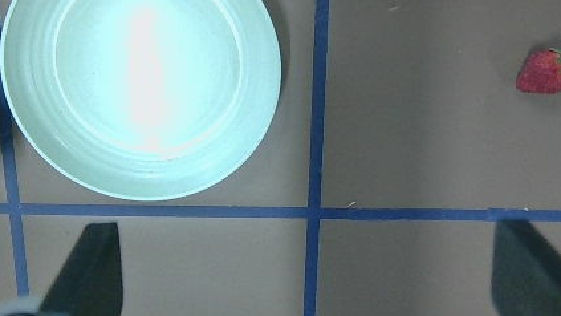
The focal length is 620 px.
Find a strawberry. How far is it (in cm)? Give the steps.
Location: (547, 72)
Opposite edges: (545, 49), (545, 93)
Size in pixels = 93 - 49 = 44 px
Actual size: about 3.1 cm
Distance = focal length * actual size / size in pixels = 620 * 3.1 / 44 = 43.7 cm
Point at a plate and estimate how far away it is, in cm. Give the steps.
Location: (139, 52)
Opposite edges: (0, 63), (280, 63)
Size in pixels = 280 - 0 = 280 px
Actual size: about 19.8 cm
Distance = focal length * actual size / size in pixels = 620 * 19.8 / 280 = 43.8 cm
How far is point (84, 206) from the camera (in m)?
0.493
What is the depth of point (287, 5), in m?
0.448
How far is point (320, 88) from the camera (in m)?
0.464
